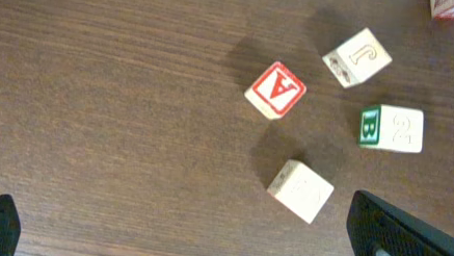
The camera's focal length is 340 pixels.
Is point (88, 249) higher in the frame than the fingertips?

No

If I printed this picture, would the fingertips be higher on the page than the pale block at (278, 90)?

No

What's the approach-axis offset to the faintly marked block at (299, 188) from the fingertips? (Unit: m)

0.110 m

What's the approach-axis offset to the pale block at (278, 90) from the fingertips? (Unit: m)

0.148 m

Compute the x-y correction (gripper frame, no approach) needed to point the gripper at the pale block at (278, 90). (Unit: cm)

Right by 6.7 cm and down by 3.3 cm

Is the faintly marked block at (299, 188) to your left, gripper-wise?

No

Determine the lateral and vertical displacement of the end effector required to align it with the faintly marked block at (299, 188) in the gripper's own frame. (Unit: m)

Right by 0.079 m and down by 0.090 m

